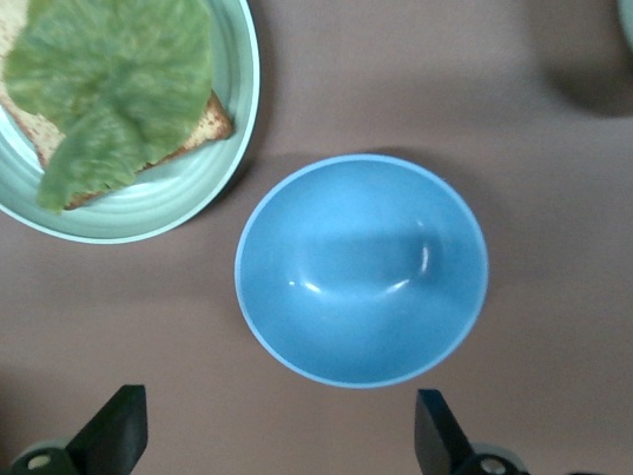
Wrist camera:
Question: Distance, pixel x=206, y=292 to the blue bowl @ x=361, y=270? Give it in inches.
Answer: 4.2 in.

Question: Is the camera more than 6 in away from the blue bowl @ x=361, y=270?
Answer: Yes.

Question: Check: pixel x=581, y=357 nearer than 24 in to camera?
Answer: Yes.

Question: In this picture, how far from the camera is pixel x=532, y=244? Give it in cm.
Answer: 29.0 cm.

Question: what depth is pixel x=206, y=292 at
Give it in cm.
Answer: 31.2 cm.

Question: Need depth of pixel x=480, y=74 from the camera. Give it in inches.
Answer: 10.3 in.

